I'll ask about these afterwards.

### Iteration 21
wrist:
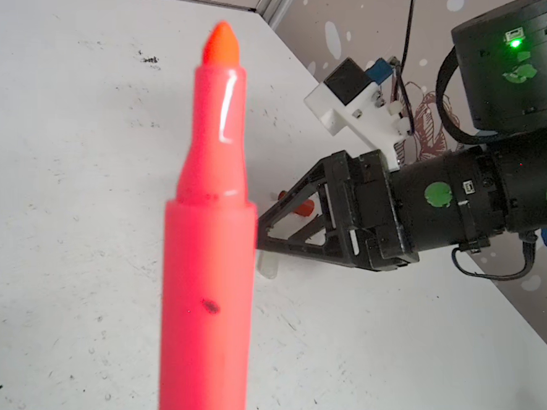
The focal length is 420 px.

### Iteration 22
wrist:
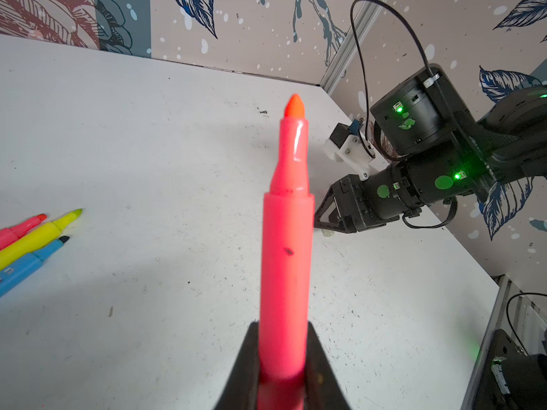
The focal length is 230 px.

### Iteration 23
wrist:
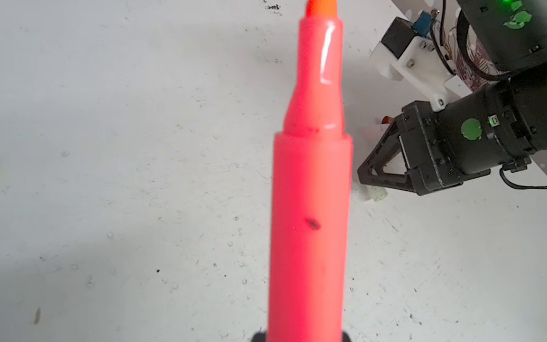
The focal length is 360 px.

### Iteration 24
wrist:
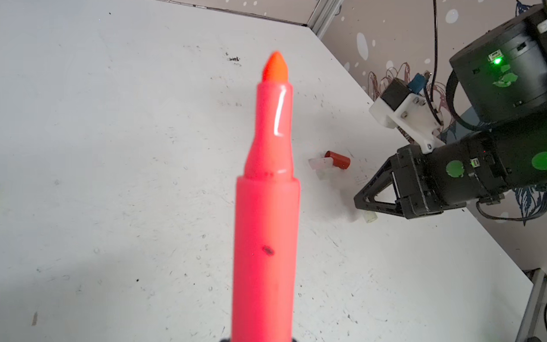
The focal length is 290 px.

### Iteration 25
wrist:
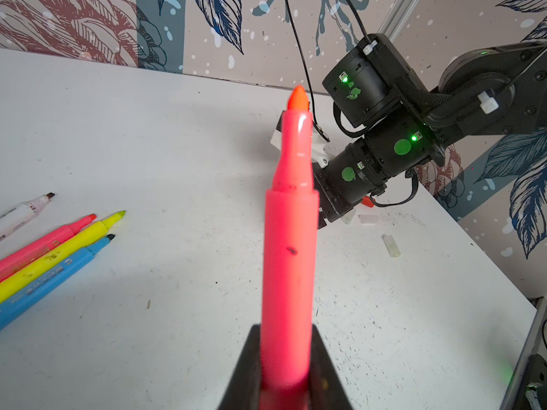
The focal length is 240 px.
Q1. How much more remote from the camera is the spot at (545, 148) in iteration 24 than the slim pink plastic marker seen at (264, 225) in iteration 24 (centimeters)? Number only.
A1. 18.2

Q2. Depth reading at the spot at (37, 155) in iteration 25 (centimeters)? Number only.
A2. 28.8

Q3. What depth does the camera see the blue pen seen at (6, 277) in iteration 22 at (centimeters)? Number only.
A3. 18.5

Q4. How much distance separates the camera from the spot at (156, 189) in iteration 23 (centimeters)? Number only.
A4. 28.8

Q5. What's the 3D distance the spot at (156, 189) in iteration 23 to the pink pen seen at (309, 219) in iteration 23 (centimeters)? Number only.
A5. 24.8

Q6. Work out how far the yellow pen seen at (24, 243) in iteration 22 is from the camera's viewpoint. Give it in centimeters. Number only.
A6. 20.1

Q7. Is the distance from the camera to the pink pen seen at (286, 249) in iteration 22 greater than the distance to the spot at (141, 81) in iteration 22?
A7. no

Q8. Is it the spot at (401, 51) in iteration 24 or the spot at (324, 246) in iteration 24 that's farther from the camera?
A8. spot at (401, 51) in iteration 24

